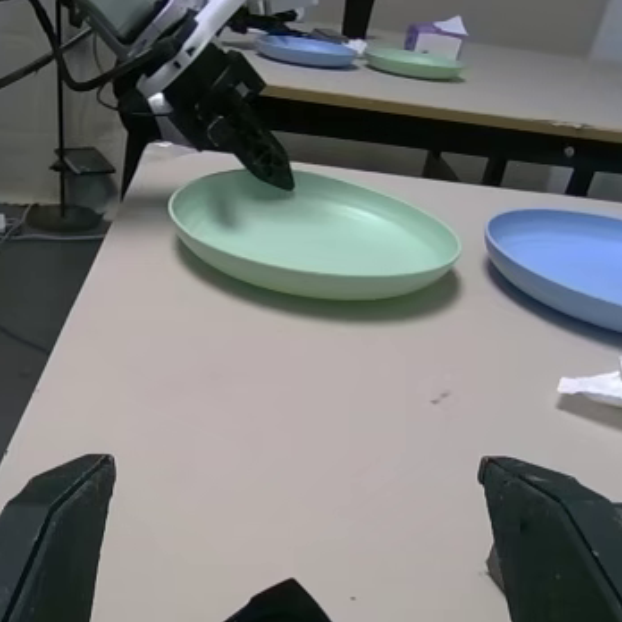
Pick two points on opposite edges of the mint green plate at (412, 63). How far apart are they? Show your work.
Real span: about 18.0 cm
Endpoints: (366, 56), (459, 72)
Apparent span = sqrt((459 - 366)^2 + (72 - 56)^2) = 94 px
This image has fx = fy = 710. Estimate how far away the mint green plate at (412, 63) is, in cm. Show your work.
Distance = focal length * real span / apparent span = 710 * 18.0 / 94 = 136.0 cm
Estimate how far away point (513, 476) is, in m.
0.111
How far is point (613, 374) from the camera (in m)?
0.372
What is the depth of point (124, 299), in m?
0.373
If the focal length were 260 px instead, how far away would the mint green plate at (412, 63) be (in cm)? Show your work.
Distance = focal length * real span / apparent span = 260 * 18.0 / 94 = 49.8 cm
